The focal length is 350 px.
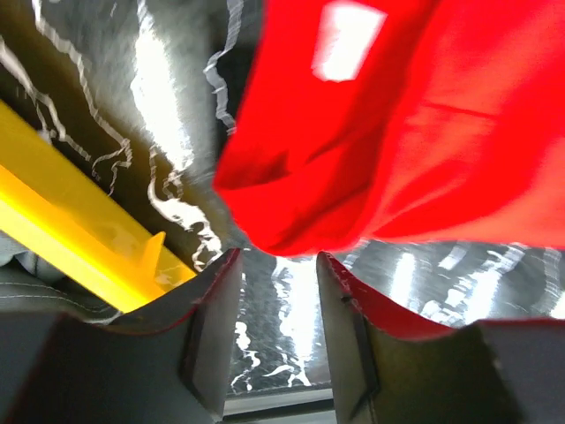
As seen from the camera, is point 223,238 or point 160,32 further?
point 223,238

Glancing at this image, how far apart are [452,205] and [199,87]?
13.8 cm

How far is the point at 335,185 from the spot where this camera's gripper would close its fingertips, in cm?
5.1

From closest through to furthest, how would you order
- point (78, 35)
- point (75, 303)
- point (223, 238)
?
1. point (78, 35)
2. point (75, 303)
3. point (223, 238)

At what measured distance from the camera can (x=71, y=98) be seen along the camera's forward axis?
0.489ft

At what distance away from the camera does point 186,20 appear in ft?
0.458

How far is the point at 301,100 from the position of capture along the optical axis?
0.157m

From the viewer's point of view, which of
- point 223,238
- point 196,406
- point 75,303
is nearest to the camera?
point 196,406

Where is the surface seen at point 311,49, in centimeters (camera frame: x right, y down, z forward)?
(1.2, -7.1, 14.6)

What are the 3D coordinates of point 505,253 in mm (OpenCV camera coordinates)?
(152, 26, 234)

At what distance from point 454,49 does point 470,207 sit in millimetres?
78

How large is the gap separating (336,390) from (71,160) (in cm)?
15.4

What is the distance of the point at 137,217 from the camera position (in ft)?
0.604

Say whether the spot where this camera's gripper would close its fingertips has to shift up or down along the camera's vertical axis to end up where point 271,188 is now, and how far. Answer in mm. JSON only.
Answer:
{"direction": "up", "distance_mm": 32}

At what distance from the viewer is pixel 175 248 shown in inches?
7.77

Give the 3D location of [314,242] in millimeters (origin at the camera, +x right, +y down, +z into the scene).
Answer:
(16, 14, 180)

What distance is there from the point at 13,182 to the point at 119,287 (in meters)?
0.049

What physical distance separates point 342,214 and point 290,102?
6.2cm

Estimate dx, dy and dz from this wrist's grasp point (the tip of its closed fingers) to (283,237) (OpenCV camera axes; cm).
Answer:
(0.2, -0.8, 3.4)

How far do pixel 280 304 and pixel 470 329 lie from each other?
205 millimetres

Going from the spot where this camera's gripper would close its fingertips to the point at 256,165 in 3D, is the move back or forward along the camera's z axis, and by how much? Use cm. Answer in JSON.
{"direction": "forward", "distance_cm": 2.0}

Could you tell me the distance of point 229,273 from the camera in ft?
0.378

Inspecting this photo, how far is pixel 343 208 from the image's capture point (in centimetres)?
17.8

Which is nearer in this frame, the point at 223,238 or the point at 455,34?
the point at 455,34

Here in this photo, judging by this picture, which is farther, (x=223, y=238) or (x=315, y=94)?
(x=223, y=238)

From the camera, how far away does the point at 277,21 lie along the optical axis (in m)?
0.142

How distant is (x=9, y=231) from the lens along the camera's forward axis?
4.32 inches
